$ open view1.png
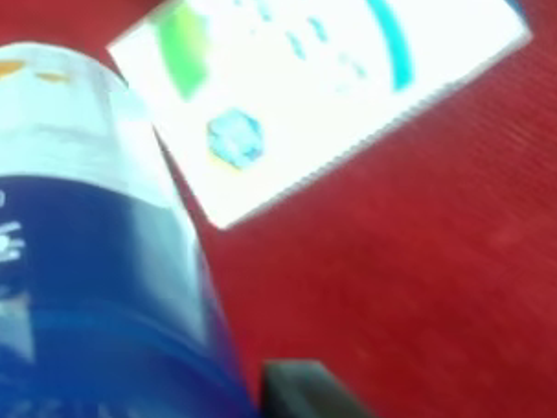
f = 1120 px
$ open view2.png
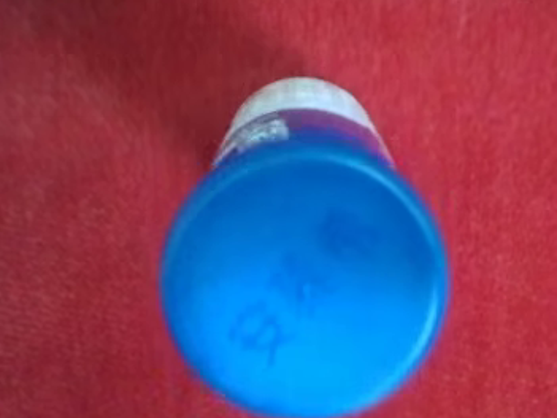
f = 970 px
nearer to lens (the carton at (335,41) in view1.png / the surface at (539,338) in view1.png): The carton at (335,41) in view1.png
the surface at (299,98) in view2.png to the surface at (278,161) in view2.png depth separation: 104 mm
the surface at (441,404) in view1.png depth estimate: 380 mm
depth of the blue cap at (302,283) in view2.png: 166 mm
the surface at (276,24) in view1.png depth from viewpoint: 314 mm
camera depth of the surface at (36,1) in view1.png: 382 mm
